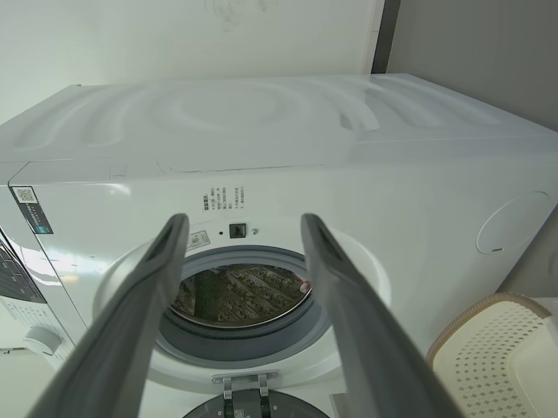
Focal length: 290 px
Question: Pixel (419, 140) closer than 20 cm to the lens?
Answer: No.

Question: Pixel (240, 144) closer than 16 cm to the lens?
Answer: No.

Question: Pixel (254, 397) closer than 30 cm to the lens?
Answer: No.

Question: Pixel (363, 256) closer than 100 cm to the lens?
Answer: Yes.

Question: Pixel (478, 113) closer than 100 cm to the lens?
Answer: Yes.

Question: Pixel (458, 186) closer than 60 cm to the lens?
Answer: Yes.

